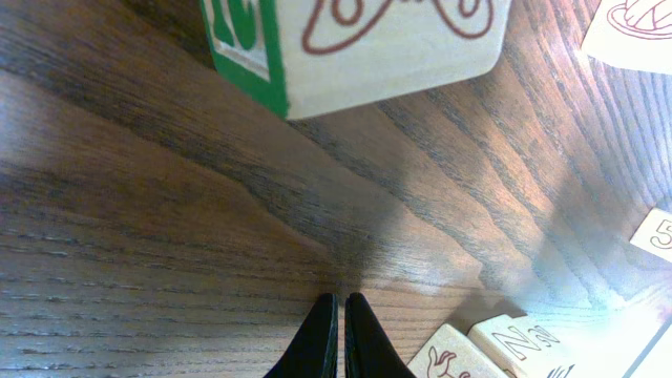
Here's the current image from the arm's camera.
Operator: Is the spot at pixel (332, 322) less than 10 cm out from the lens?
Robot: Yes.
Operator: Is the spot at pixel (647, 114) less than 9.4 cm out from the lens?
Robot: No.
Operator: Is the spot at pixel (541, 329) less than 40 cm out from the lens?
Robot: Yes.
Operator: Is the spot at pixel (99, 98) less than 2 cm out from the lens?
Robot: No.
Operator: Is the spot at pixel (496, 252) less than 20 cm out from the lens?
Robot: Yes.
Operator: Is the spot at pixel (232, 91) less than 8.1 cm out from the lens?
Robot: Yes.
